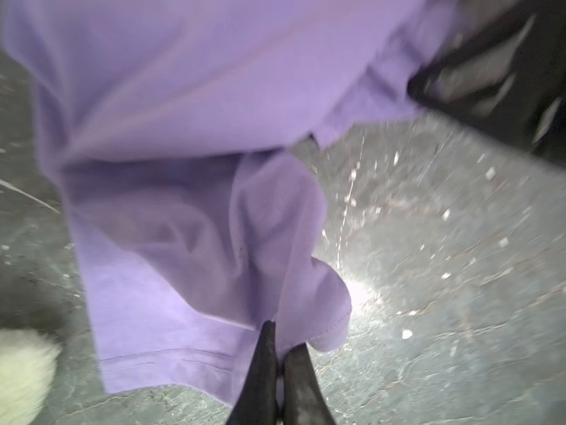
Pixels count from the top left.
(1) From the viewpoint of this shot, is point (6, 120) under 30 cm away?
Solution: Yep.
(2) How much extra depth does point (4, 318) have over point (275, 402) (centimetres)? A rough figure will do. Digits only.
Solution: 10
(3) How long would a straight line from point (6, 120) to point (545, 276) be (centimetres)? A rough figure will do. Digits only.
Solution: 43
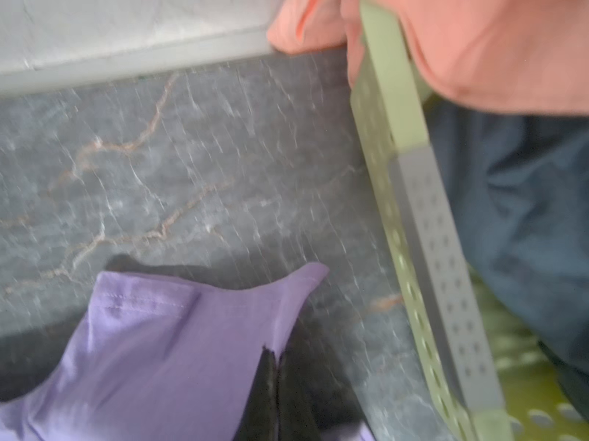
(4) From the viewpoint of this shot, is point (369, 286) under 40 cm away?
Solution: Yep.
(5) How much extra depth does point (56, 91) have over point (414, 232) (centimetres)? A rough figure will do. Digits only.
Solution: 10
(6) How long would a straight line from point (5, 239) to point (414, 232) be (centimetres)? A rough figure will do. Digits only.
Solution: 28
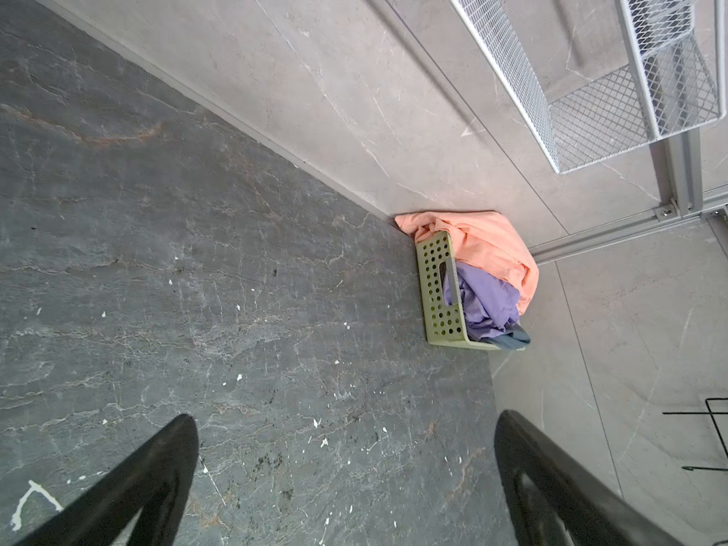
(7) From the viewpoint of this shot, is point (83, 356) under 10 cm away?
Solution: Nope.
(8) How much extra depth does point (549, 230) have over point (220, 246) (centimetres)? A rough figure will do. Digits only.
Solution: 37
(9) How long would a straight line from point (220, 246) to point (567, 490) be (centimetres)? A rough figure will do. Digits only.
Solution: 35
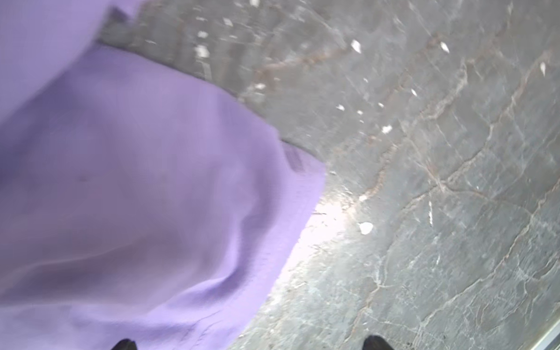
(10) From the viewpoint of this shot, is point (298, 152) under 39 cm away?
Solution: Yep.
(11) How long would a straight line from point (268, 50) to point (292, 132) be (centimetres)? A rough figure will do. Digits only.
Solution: 4
